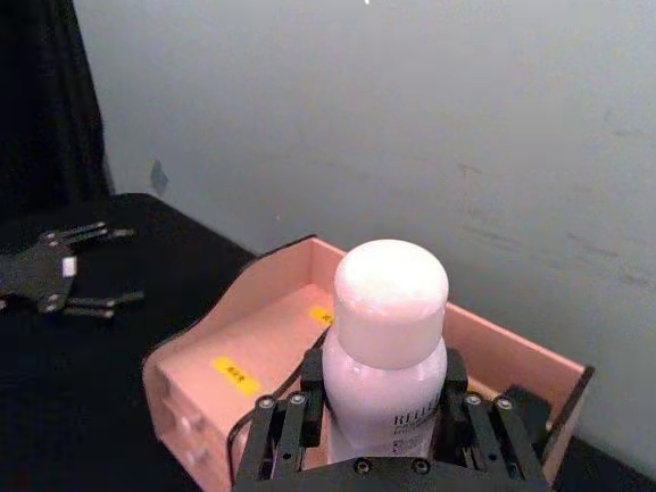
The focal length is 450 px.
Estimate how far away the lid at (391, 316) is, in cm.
13.0
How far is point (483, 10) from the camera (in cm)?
36.6
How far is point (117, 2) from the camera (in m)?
0.74
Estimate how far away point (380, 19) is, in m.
0.43
